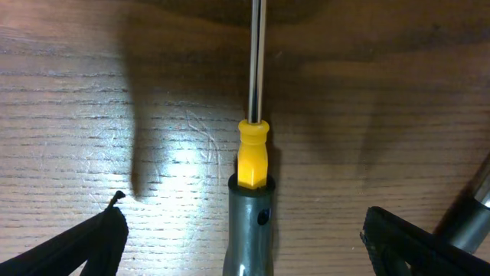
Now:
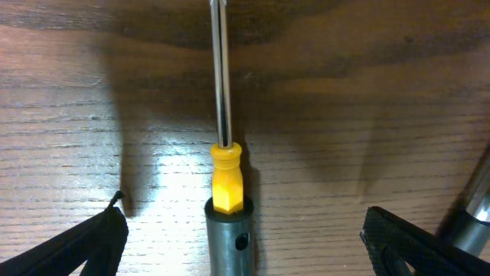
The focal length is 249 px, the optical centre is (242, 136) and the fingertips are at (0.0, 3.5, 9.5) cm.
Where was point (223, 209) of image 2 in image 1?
[247, 184]
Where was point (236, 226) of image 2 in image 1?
[259, 201]
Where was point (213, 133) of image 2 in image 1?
[239, 111]
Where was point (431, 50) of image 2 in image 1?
[456, 39]
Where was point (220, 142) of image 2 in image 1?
[250, 118]
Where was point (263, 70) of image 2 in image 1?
[294, 50]
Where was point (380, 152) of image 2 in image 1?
[397, 138]
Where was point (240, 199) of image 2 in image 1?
[263, 176]
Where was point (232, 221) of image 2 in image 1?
[255, 196]
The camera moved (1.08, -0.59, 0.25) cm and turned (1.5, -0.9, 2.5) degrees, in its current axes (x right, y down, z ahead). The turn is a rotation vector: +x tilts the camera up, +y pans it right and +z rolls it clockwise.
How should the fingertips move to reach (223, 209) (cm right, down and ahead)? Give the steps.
In image 1: (247, 184)
Lens distortion: small
Without the rotation = (247, 184) rotated by (-1.5, 0.9, -2.5) degrees = (253, 190)
Disparity in x = 253 - 223 = 30 px
Pixels from centre = 253 - 242 = 11 px
Depth = (focal length × move right - pixels from centre × move ahead) / disparity = (249 × 1.08 - 11 × 0.25) / 30 = (268.92 - 2.75) / 30 = 266.17 / 30 = 8.9 cm
Right of the camera = (x - centre x) × depth / focal length = (223 - 242) × 8.9 / 249 = -0.7 cm
Down from the camera = (y - centre y) × depth / focal length = (209 - 136) × 8.9 / 249 = 2.6 cm
Offset = (right, down, depth) - fingertips = (-0.7, 2.6, 8.9) - (0.0, 3.5, 9.5) = (-0.7, -0.9, -0.6) cm
Between the fingers? maybe
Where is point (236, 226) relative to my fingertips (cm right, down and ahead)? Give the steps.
In image 1: (259, 201)
Lens distortion: small
Without the rotation = (259, 201) rotated by (-1.5, 0.9, -2.5) degrees = (266, 207)
Disparity in x = 266 - 236 = 30 px
Pixels from centre = 266 - 242 = 24 px
Depth = (focal length × move right - pixels from centre × move ahead) / disparity = (249 × 1.08 - 24 × 0.25) / 30 = (268.92 - 6) / 30 = 262.92 / 30 = 8.8 cm
Right of the camera = (x - centre x) × depth / focal length = (236 - 242) × 8.8 / 249 = -0.2 cm
Down from the camera = (y - centre y) × depth / focal length = (226 - 136) × 8.8 / 249 = 3.2 cm
Offset = (right, down, depth) - fingertips = (-0.2, 3.2, 8.8) - (0.0, 3.5, 9.5) = (-0.2, -0.3, -0.7) cm
Between the fingers? yes
